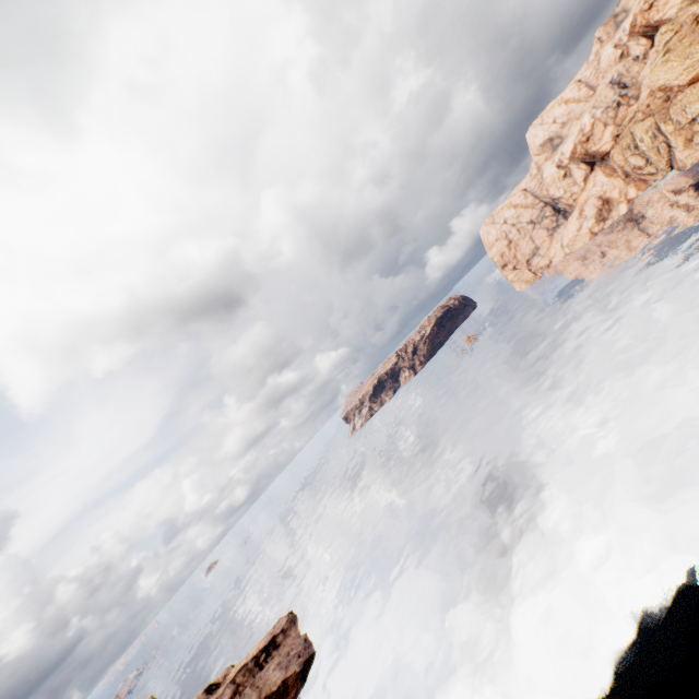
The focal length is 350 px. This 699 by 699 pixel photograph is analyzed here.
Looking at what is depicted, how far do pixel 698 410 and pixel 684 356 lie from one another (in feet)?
32.1

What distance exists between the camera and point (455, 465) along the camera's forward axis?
218 feet

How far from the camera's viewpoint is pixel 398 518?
69.6 meters

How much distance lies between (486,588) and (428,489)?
29646 mm

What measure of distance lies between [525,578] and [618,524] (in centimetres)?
1045

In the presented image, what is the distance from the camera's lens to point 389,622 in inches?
1873

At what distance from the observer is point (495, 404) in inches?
2869

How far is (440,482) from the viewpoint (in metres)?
66.4

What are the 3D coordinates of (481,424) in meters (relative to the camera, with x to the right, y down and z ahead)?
(26.85, 15.27, 71.31)

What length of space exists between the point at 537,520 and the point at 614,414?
1614 cm

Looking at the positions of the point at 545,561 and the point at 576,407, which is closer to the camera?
the point at 545,561

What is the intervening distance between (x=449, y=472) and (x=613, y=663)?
4212 centimetres

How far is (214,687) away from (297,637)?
27271 mm

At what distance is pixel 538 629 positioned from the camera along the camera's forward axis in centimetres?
3044

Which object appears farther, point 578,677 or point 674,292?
point 674,292

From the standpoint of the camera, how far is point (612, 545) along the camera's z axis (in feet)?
101

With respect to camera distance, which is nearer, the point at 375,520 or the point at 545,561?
the point at 545,561

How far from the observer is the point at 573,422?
157ft

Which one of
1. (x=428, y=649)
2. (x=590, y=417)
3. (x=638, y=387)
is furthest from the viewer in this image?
(x=590, y=417)

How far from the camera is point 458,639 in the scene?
3641 centimetres

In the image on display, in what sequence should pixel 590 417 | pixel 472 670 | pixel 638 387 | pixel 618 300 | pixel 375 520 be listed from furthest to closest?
pixel 375 520, pixel 618 300, pixel 590 417, pixel 638 387, pixel 472 670

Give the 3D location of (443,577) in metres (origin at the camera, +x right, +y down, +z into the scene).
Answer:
(12.28, 29.61, 45.44)

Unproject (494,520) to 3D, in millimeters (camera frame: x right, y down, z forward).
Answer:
(18995, 22436, 45875)
